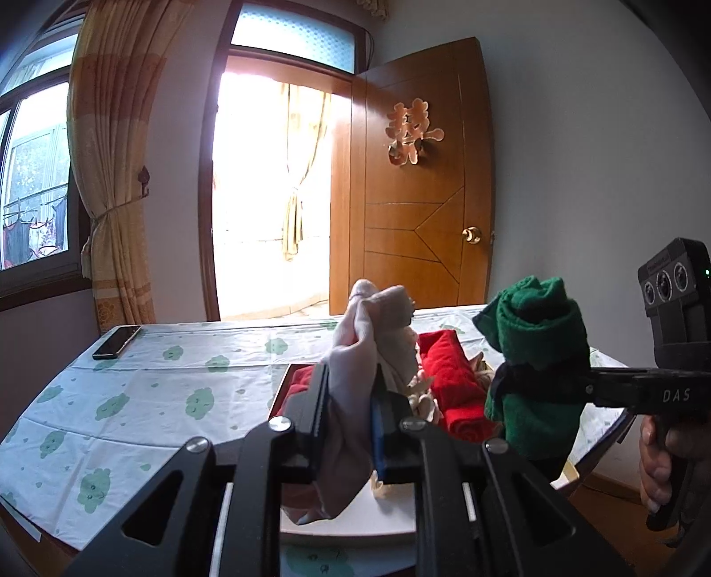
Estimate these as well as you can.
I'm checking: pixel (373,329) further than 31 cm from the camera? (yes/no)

no

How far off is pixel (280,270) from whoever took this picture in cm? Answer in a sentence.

Pixel (280,270) sits about 277.6 cm away.

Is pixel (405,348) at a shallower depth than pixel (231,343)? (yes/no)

yes

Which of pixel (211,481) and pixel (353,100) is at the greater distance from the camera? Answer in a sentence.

I think pixel (353,100).

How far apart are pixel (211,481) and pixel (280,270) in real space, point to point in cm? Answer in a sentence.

It comes to 282.3 cm.

